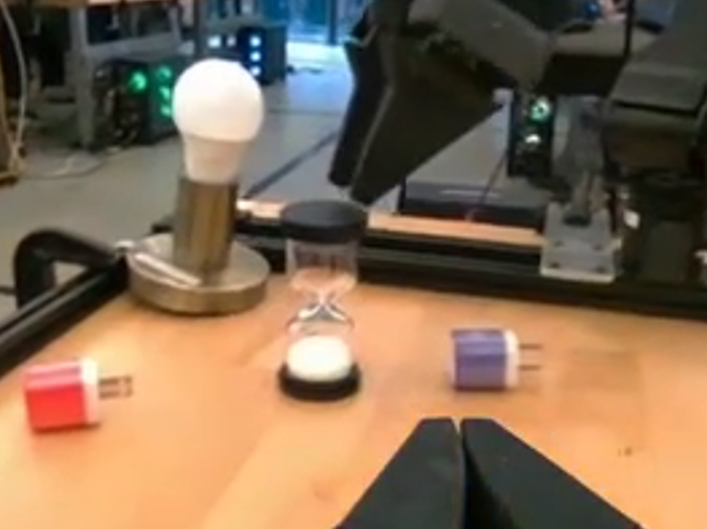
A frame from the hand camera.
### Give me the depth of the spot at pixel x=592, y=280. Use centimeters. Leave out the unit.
58.3

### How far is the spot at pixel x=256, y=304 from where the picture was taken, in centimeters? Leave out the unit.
57.3

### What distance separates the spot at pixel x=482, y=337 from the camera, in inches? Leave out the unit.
18.5

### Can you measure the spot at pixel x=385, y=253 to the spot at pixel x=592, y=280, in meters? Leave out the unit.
0.148

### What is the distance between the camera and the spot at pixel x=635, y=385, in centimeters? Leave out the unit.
48.1

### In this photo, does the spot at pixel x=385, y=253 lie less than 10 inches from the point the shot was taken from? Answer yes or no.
no

